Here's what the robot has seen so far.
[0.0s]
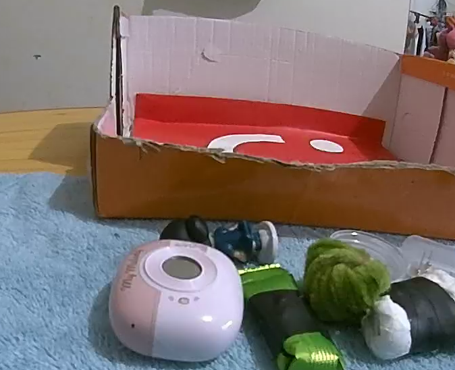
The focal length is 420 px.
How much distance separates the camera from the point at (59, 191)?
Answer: The photo places the point at (59, 191) at a depth of 237 mm.
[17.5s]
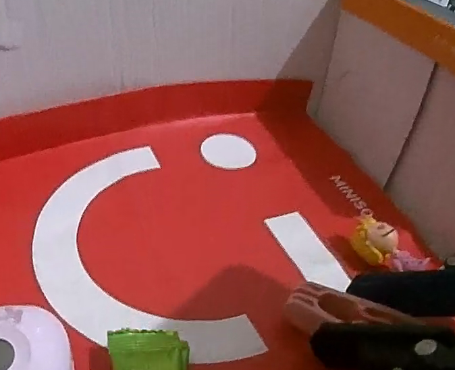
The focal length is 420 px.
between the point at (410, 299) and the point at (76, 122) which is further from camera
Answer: Looking at the point at (410, 299) and the point at (76, 122), the one further back is the point at (76, 122).
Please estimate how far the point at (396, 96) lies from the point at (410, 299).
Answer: The Euclidean distance from the point at (396, 96) to the point at (410, 299) measures 130 mm.
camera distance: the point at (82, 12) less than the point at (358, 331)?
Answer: No
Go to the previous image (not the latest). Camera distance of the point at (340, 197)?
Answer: The point at (340, 197) appears at a camera distance of 213 mm.
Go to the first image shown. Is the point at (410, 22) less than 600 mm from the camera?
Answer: No
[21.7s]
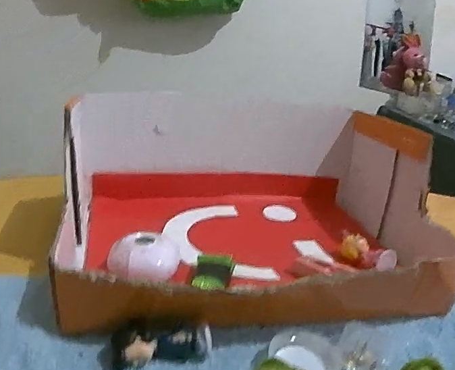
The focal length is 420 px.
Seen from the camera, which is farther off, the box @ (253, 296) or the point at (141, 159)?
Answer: Comparing how far the box @ (253, 296) and the point at (141, 159) are from the camera, the farther is the point at (141, 159).
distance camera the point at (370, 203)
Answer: The point at (370, 203) appears at a camera distance of 396 mm.
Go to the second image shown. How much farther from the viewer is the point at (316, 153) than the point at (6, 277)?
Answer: Along the viewing axis, the point at (316, 153) lies beyond the point at (6, 277) by 106 mm.
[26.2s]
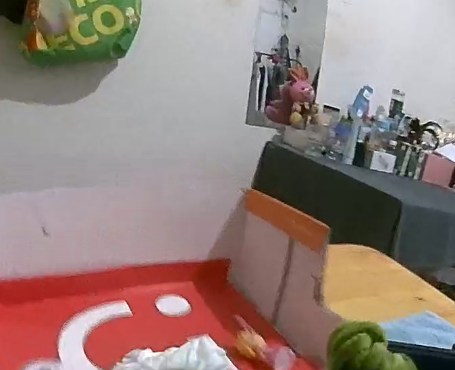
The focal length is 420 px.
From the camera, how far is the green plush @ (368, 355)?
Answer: Looking through the camera, the green plush @ (368, 355) is about 145 mm away.
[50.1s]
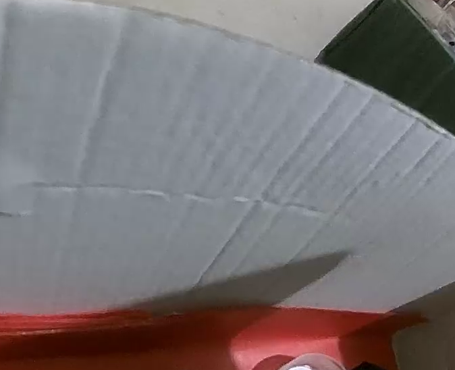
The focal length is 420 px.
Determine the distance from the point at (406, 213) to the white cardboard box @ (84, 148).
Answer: From the point at (406, 213) to the white cardboard box @ (84, 148) it is 83 mm.
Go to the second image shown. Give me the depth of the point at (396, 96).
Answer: From where the picture was taken, the point at (396, 96) is about 229 mm away.
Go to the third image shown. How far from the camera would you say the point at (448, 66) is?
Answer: The distance from the camera to the point at (448, 66) is 1437 mm.
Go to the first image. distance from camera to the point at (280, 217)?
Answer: Along the camera's viewing axis, the point at (280, 217) is 219 mm out.
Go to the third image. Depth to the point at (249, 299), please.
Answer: From the lens, the point at (249, 299) is about 211 mm away.
